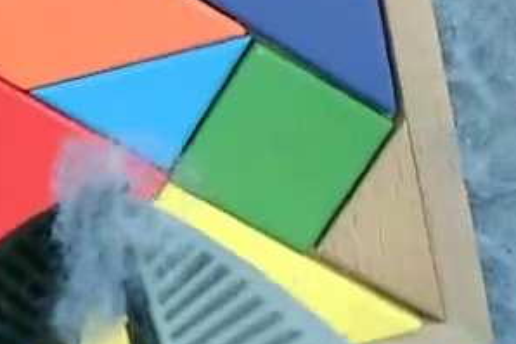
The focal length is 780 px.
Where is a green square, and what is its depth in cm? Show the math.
Pixel: (283, 146)
Endpoints: (211, 109), (350, 191)
Size in the image = sqrt((350 - 211)**2 + (191 - 109)**2) = 161 px
Actual size ~ 3.5 cm
Distance from the camera = focal length * actual size / size in the image = 780 * 3.5 / 161 = 17.0 cm
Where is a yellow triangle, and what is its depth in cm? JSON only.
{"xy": [364, 315], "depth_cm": 17.2}
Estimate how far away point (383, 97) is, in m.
0.163
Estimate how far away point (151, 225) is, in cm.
11.9
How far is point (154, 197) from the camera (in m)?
0.167
